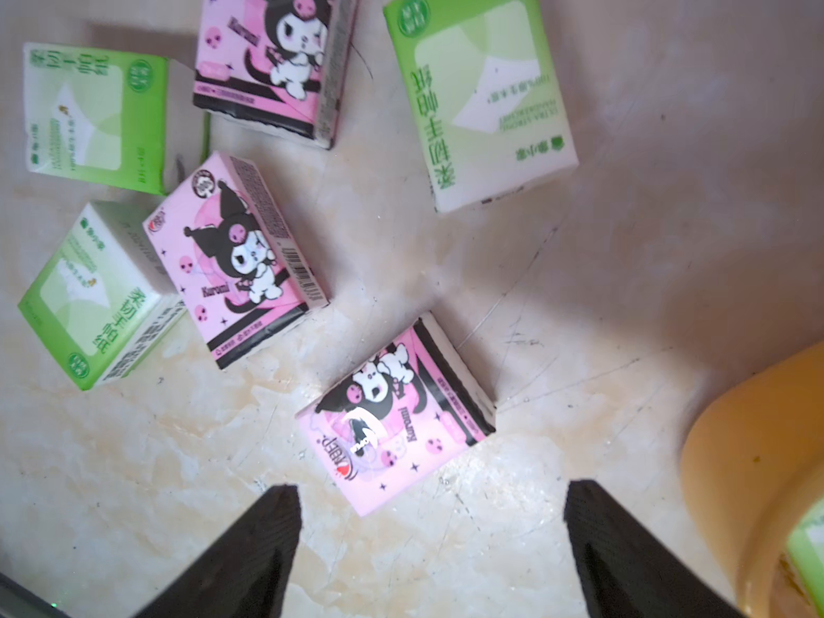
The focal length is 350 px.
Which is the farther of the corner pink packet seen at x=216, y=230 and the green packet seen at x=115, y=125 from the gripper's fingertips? The green packet
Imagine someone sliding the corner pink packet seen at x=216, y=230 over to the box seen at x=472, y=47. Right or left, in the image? Right
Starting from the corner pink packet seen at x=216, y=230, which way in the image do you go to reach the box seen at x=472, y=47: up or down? Up
